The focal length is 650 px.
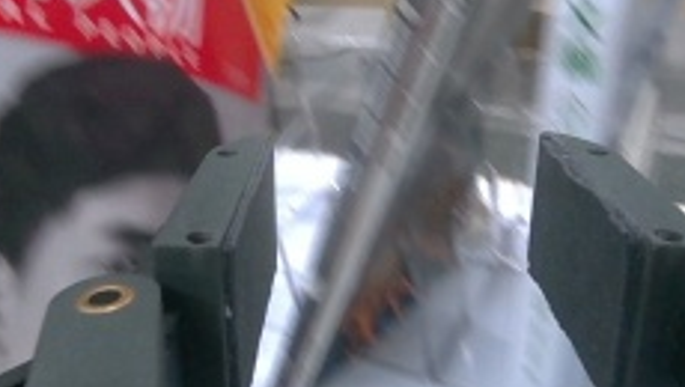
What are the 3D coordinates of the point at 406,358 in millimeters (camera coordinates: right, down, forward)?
(35, 88, 357)

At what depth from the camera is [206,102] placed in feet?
0.91

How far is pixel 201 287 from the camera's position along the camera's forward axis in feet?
0.24

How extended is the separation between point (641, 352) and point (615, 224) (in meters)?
0.01

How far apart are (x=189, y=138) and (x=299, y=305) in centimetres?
8.3

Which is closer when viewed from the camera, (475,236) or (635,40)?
(635,40)

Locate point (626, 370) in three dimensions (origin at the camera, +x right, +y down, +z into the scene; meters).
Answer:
(0.033, 0.021, 0.078)

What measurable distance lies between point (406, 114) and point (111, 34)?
122 millimetres

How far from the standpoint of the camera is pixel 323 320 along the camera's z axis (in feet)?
0.92

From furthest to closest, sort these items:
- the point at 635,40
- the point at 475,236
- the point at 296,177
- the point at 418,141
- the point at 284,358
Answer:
the point at 296,177 > the point at 475,236 > the point at 284,358 > the point at 418,141 > the point at 635,40

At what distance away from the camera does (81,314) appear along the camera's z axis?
0.07m

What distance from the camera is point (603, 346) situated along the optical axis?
0.268ft

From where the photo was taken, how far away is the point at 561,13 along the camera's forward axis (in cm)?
15.1

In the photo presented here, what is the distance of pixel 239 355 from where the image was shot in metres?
0.08

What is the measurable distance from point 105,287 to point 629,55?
0.467 feet

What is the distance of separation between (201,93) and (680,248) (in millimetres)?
231

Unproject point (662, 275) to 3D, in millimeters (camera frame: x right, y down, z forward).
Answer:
(35, 9, 72)

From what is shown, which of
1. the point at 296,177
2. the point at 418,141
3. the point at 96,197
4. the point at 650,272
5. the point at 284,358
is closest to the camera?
the point at 650,272

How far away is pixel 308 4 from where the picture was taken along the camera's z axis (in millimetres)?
1852

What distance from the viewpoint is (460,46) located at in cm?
17.9

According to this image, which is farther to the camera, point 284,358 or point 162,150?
point 284,358

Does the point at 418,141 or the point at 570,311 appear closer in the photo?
the point at 570,311

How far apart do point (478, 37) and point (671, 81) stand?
6.141 ft
